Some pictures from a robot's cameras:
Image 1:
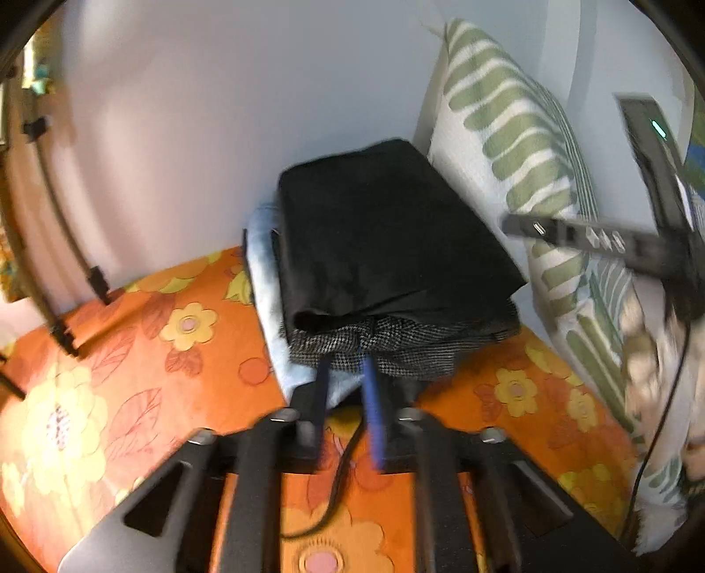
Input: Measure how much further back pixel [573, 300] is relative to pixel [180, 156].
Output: The gap is 5.5 cm.
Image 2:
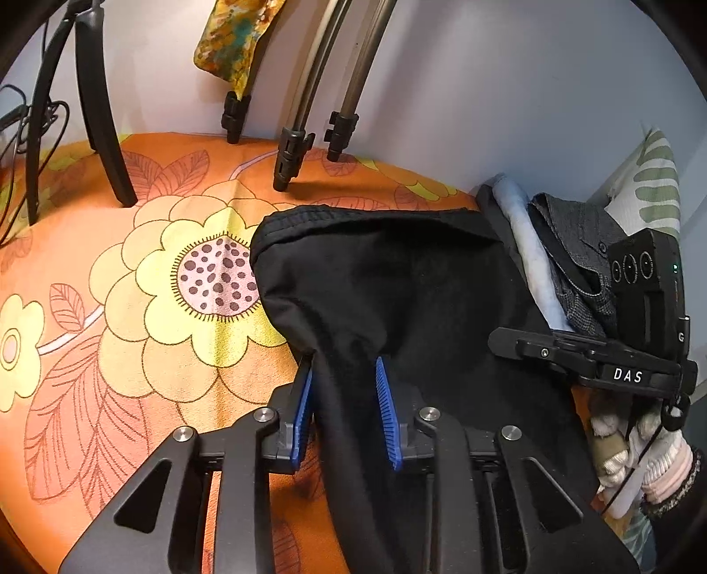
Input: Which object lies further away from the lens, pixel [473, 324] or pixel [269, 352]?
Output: Pixel [473, 324] is farther.
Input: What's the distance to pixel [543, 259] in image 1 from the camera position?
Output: The camera is 32.8 cm from pixel [543, 259] in image 1.
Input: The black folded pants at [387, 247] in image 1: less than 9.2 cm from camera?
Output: No
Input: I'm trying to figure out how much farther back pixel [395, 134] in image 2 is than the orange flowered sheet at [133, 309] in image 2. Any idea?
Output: Just about 15.4 cm.
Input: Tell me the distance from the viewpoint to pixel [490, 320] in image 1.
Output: Maybe 20.9 cm.
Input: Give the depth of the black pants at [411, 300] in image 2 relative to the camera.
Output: It's roughly 14.8 cm from the lens.
